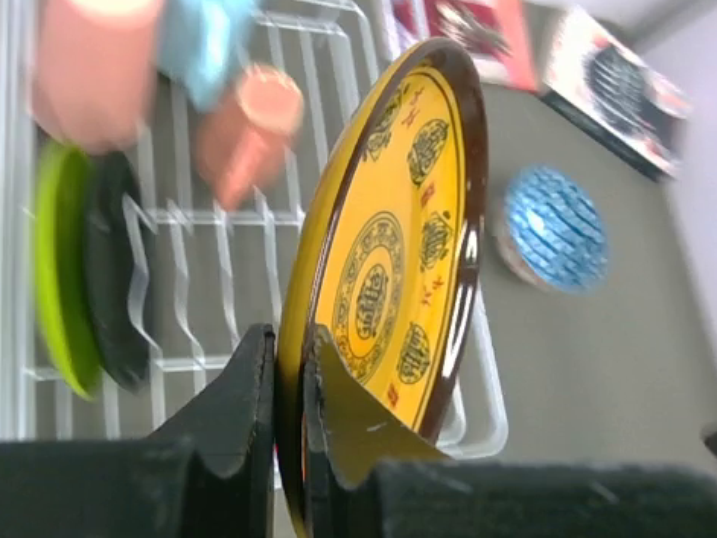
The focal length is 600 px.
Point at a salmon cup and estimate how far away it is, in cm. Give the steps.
Pixel: (244, 134)
Opposite edges: (214, 107), (282, 164)
Size in pixels = √((282 − 214)² + (164 − 107)²) = 89 px
Physical size ≈ 6.2 cm
Depth = focal length × physical size ÷ size in pixels = 600 × 6.2 ÷ 89 = 41.8 cm
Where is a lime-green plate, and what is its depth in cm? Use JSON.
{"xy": [61, 269], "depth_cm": 29.0}
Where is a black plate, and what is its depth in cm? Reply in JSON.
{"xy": [114, 276], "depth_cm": 32.9}
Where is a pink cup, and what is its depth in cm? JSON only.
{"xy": [96, 32], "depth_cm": 33.2}
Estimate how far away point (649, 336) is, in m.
0.639
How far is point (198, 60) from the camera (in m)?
0.431
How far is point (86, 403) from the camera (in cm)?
40.3
